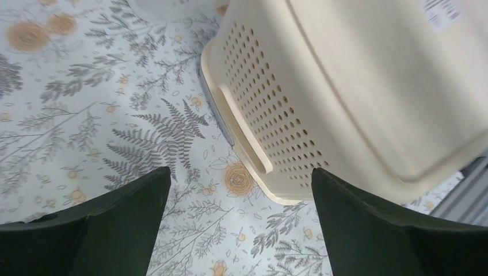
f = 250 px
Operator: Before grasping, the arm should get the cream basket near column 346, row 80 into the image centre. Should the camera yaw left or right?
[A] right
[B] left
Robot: A
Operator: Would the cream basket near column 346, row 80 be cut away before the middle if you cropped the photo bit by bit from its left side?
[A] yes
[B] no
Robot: B
